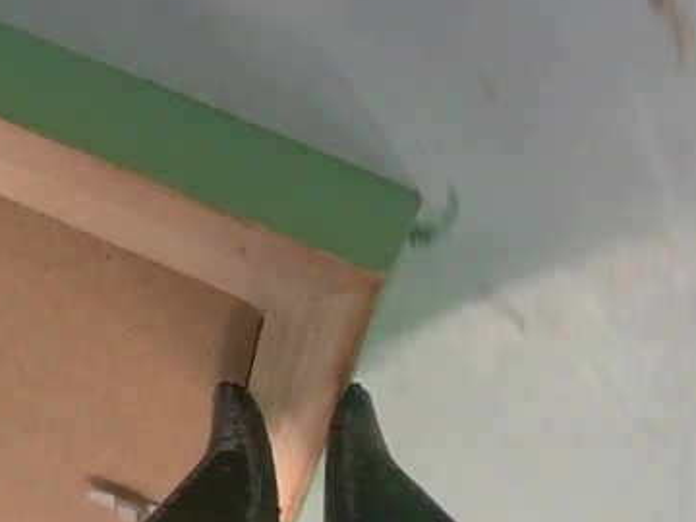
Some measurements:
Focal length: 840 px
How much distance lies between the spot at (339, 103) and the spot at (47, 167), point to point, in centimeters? Around 4.3 cm.
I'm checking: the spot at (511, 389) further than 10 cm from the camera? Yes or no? yes
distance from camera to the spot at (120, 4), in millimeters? Approximately 119 mm.
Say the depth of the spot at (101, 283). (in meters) The spot at (101, 283) sits about 0.147 m away.
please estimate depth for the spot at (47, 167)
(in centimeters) That's 11.9 cm.
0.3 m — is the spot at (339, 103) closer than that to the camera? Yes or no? yes
